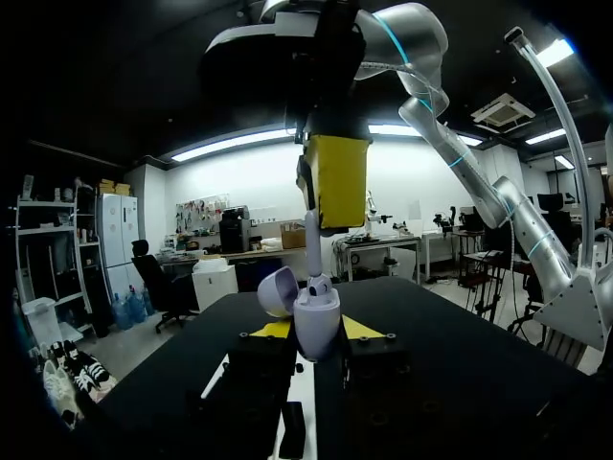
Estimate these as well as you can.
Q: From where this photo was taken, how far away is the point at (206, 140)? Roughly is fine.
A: roughly 267 centimeters
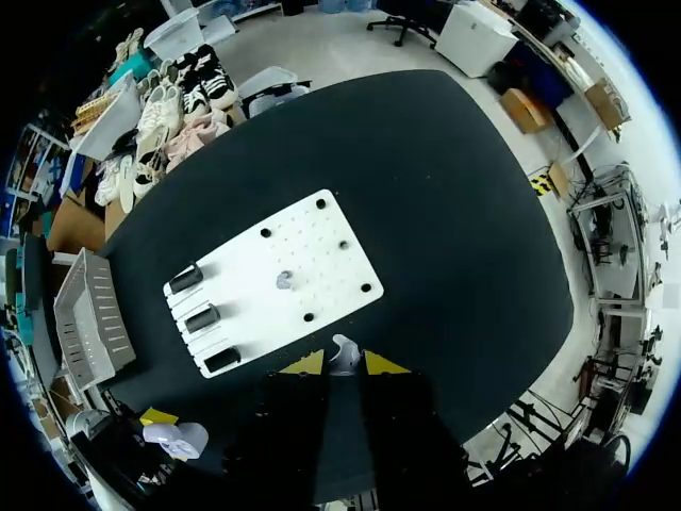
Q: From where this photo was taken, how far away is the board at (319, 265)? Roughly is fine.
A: roughly 28 centimeters
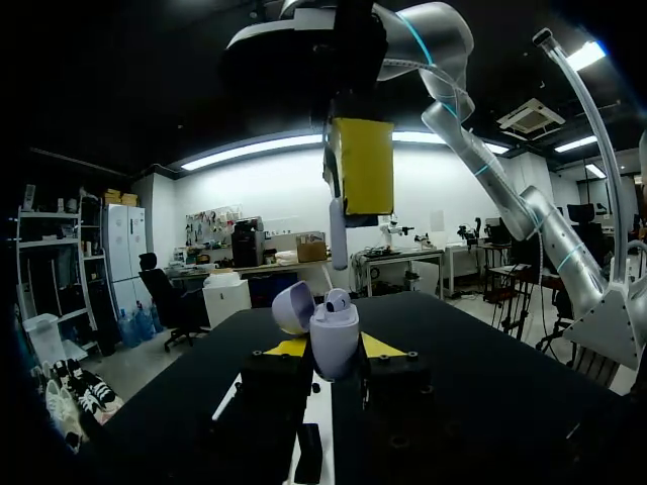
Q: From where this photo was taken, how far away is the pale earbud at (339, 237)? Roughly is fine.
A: roughly 9 centimeters
